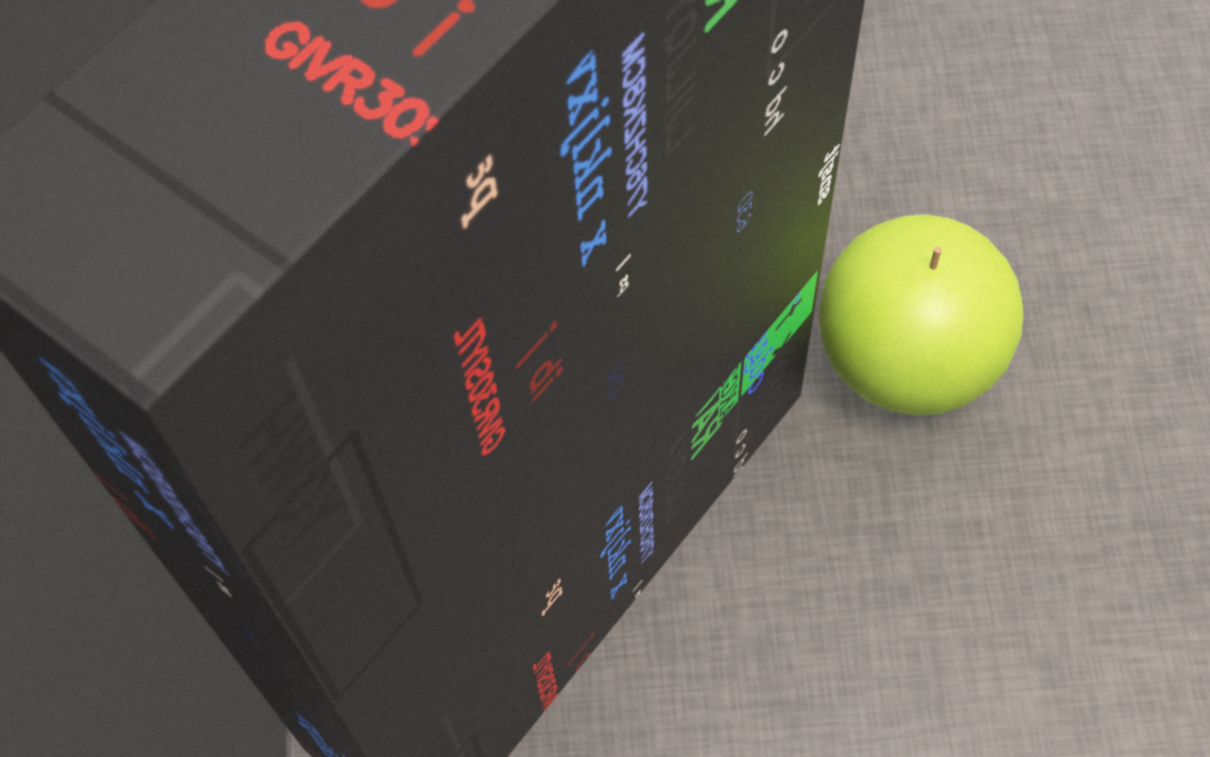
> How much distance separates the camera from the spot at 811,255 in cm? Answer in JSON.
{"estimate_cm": 46.3}
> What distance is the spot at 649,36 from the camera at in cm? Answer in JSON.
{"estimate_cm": 28.9}
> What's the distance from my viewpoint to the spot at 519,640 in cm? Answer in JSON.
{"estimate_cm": 43.7}
